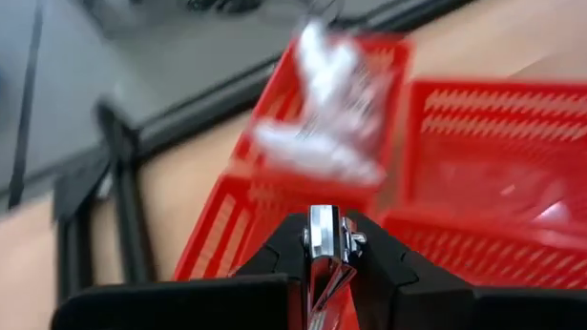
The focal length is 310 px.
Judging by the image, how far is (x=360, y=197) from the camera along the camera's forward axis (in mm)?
196

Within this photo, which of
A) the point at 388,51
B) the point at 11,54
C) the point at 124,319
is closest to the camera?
the point at 124,319

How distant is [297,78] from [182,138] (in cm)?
13.7

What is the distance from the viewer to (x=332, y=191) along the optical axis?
202 mm

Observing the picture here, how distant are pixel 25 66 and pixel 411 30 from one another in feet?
9.967

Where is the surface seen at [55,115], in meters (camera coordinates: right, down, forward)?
(-1.494, -0.309, 1.956)

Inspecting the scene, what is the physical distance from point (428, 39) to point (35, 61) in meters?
3.017

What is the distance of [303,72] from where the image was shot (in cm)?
23.0

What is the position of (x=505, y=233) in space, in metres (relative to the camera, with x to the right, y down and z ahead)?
(0.118, 0.038, 0.168)

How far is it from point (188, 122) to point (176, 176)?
0.193 ft

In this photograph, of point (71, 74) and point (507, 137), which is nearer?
point (507, 137)

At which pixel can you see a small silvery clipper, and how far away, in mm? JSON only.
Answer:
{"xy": [324, 249], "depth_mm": 75}

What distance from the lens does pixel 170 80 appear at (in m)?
1.885

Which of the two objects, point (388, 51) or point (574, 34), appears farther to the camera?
point (574, 34)

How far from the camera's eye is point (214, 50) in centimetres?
195.0

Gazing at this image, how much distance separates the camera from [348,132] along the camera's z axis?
234 millimetres

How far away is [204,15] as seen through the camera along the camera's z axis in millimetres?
2197

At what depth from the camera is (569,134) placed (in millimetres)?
233
